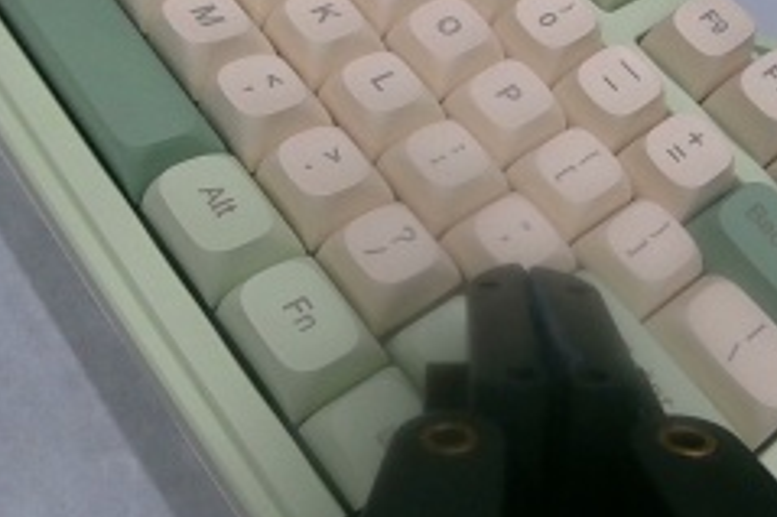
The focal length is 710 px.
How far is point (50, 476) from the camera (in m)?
0.114
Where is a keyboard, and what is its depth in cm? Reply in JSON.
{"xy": [323, 112], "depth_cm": 12.5}
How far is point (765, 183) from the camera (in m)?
0.128
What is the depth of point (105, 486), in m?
0.115
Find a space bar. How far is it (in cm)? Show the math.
Pixel: (134, 115)
Edges: (36, 68), (118, 9)
Apparent span = √((118 − 36)² + (68 − 9)²) = 101 px
True span ≈ 1.8 cm
Distance from the camera = focal length × true span / apparent span = 710 × 1.8 / 101 = 12.7 cm
